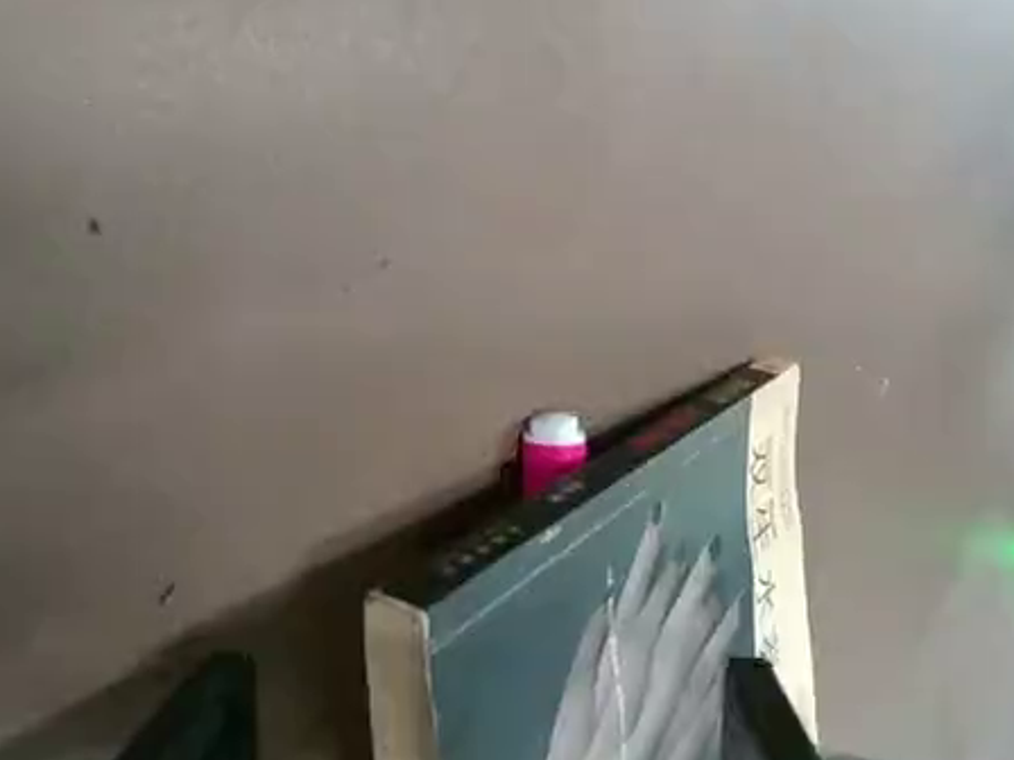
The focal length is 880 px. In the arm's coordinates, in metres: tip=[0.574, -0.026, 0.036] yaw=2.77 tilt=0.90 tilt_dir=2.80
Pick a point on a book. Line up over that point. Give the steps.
Book: at (544, 666)
Going straight down, the gripper lands at: (484, 671)
Error right in the picture ≈ 0.021 m
Error up in the picture ≈ -0.007 m
Picture right, in the arm's axes = (cos(yaw), sin(yaw)) = (cos(2.77), sin(2.77)) = (-0.932, 0.363)
Picture up, in the arm's axes = (-sin(yaw), cos(yaw)) = (-0.363, -0.932)
Move = error right · picture right + error up · picture up = 0.021 · (-0.932, 0.363) + (-0.007) · (-0.363, -0.932) = (-0.017, 0.014) m
Target = tip + move = (0.574, -0.026) + (-0.017, 0.014) = (0.557, -0.012) m
Distance to move = √((-0.017)² + 0.014²) = 0.022 m
Lined up before moving (within 0.02 m)? 0.022 ≥ 0.02, so no
